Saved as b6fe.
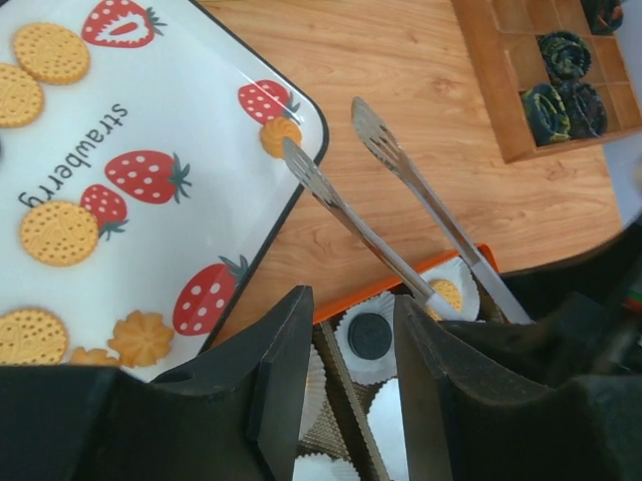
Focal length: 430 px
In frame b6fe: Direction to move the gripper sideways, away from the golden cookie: right.
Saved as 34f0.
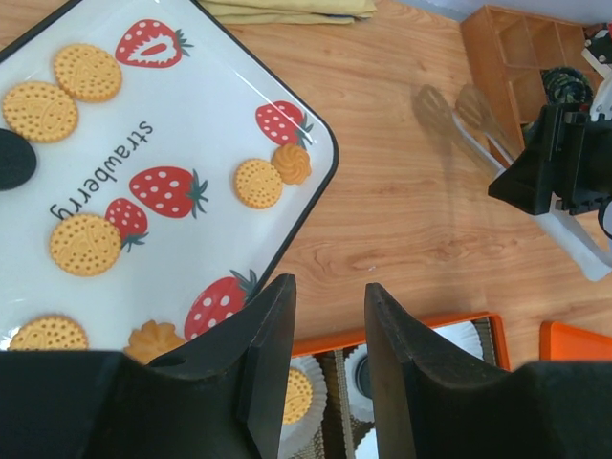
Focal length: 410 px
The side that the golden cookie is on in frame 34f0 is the left.
